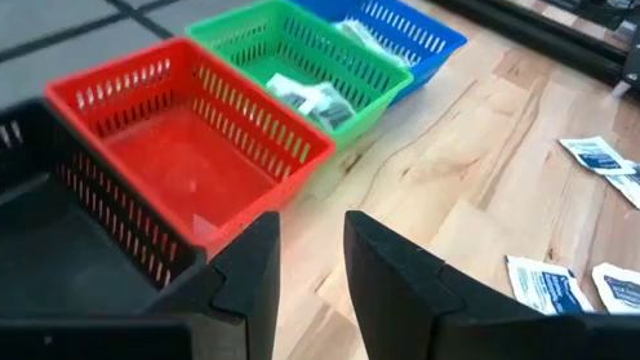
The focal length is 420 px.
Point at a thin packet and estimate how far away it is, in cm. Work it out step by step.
Pixel: (545, 283)
Edge pixels: (510, 280), (584, 297)
Size in pixels = sqrt((584 - 510)**2 + (297 - 280)**2) = 76 px
Actual size ~ 5.1 cm
Depth = focal length * actual size / size in pixels = 420 * 5.1 / 76 = 28.2 cm
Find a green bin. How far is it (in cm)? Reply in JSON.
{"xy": [266, 35], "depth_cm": 39.4}
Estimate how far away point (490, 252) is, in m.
0.295
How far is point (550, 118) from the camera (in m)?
0.428
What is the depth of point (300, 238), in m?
0.278
